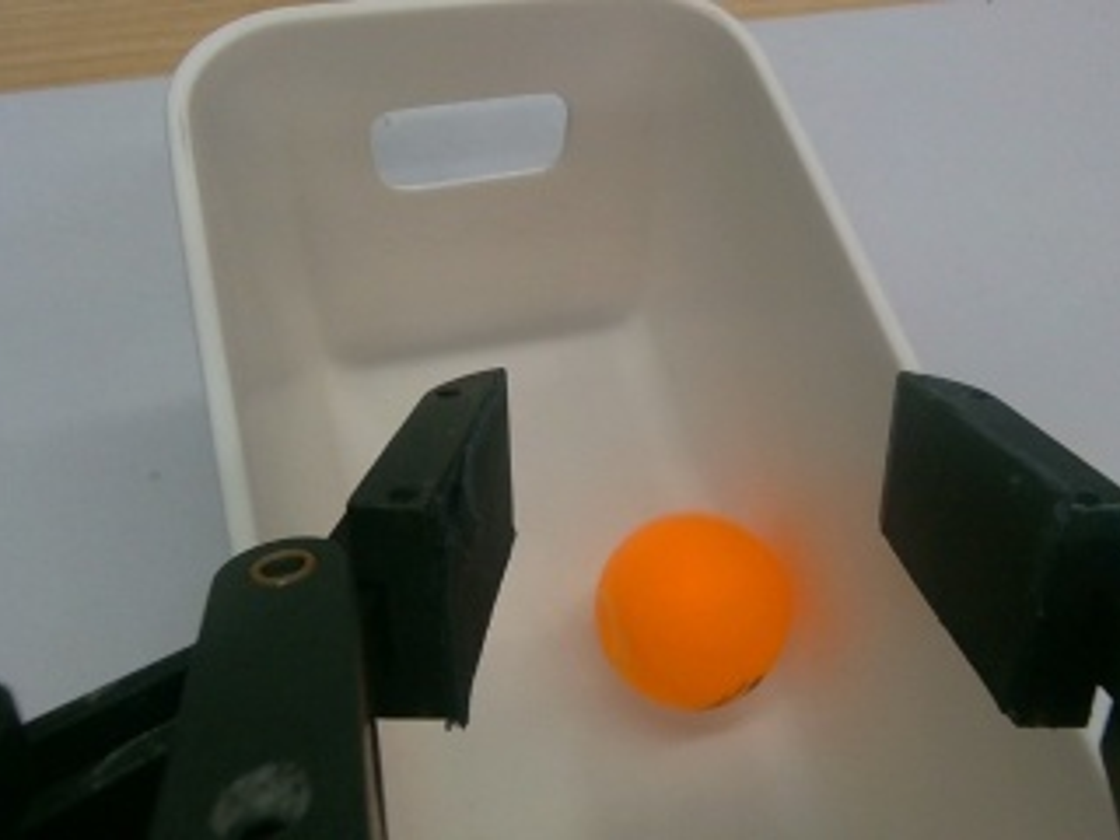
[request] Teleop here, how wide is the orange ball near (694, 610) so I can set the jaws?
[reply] around 0.045 metres
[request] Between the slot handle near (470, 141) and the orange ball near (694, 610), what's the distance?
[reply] around 0.172 metres
